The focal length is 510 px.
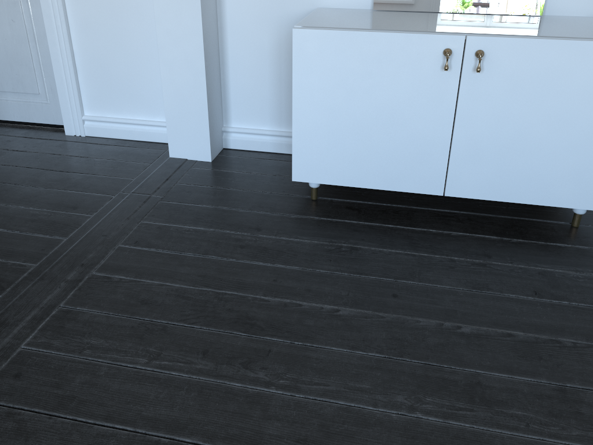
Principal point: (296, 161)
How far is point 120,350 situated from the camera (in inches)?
54.9

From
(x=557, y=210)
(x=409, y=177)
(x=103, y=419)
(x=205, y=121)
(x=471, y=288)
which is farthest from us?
(x=205, y=121)

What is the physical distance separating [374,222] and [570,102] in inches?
32.2

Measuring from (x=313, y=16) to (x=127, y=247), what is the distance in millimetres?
4311

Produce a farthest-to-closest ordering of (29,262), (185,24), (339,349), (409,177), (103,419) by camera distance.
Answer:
1. (185,24)
2. (409,177)
3. (29,262)
4. (339,349)
5. (103,419)

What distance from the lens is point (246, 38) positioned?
2457 millimetres

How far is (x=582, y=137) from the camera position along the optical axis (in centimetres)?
178

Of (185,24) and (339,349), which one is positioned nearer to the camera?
(339,349)

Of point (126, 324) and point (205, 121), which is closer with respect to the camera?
point (126, 324)

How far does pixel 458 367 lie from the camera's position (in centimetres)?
135

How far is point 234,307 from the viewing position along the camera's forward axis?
156cm

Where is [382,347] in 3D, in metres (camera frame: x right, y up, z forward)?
(0.24, -0.51, 1.41)

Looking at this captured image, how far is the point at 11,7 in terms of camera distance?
271cm

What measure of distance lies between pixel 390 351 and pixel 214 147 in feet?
4.83

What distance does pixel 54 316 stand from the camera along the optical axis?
1516 millimetres

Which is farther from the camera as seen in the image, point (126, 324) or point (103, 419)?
point (126, 324)

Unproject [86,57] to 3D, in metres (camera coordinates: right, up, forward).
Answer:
(-1.10, 0.55, 2.67)

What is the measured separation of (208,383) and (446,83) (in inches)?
48.6

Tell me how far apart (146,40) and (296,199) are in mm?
1141

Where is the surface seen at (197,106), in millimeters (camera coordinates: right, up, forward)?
(-475, 262, 2436)

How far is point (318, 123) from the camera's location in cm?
196

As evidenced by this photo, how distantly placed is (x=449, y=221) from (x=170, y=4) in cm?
151

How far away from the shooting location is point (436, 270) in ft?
5.68
